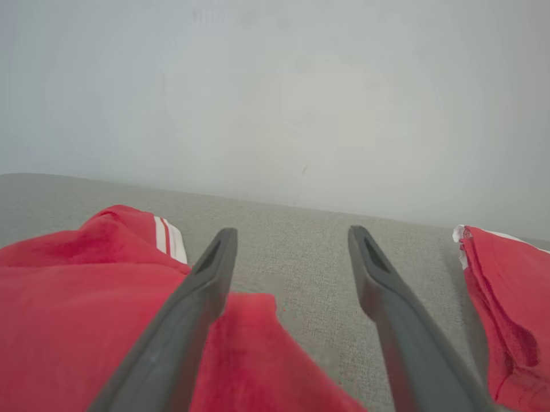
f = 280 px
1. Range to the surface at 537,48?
35 centimetres
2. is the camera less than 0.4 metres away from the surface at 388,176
no
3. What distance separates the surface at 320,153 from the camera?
51 centimetres
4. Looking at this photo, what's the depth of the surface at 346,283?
25 centimetres
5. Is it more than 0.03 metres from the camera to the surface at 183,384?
yes
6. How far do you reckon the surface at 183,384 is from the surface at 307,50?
48 centimetres
